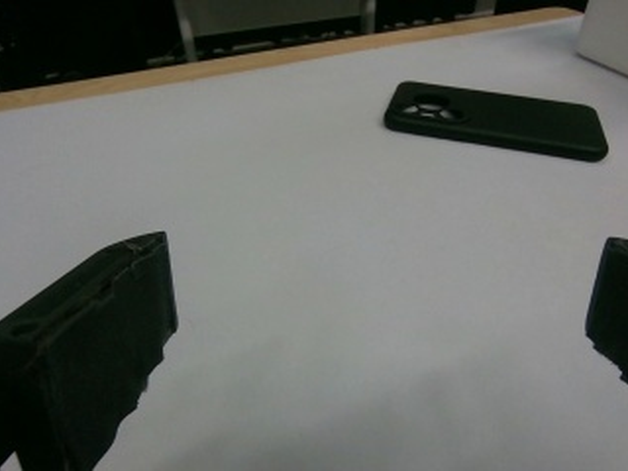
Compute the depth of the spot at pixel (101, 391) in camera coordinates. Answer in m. 0.067 meters.
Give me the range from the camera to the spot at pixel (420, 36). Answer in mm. 545 millimeters.
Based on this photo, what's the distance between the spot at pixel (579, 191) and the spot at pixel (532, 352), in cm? 14.0 centimeters.
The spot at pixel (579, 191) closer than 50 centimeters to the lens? Yes.
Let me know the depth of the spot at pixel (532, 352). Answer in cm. 18.2 centimeters.
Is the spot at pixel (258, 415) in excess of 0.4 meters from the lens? No.
